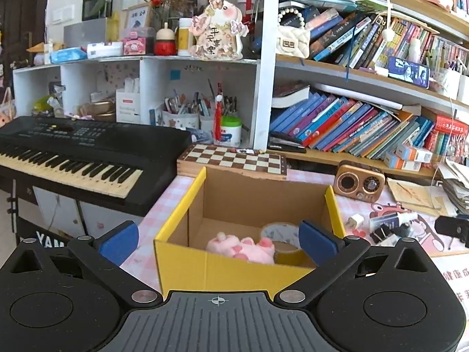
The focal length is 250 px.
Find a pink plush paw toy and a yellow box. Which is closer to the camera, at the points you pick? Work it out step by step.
Pink plush paw toy: pixel (228, 246), depth ≈ 34.4 cm
Yellow box: pixel (232, 203), depth ≈ 47.7 cm
Compare the depths: 34.4 < 47.7
Closer: pink plush paw toy
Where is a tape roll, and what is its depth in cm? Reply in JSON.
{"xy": [283, 234], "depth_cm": 43.4}
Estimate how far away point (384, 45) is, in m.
0.619
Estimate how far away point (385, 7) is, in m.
0.502
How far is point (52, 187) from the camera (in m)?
0.576
